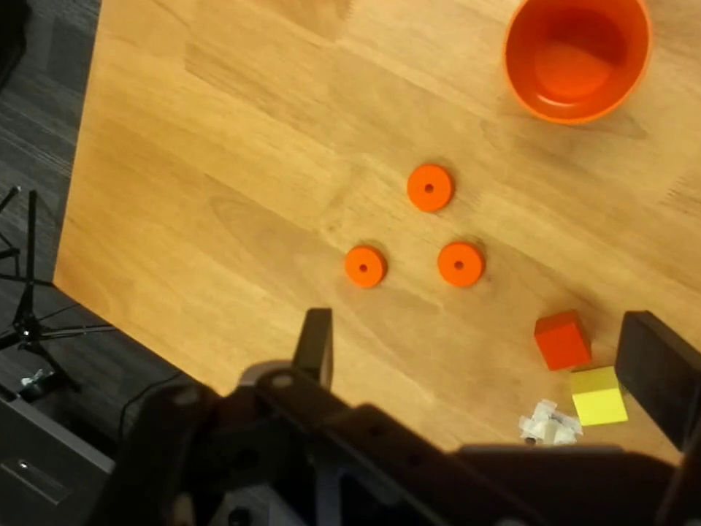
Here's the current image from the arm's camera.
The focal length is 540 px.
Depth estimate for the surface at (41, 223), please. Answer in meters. 1.695 m
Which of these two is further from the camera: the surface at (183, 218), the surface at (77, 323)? the surface at (77, 323)
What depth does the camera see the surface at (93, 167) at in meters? 0.558 m
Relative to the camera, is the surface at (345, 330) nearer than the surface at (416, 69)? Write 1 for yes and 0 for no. 0
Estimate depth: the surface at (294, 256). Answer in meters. 0.494 m
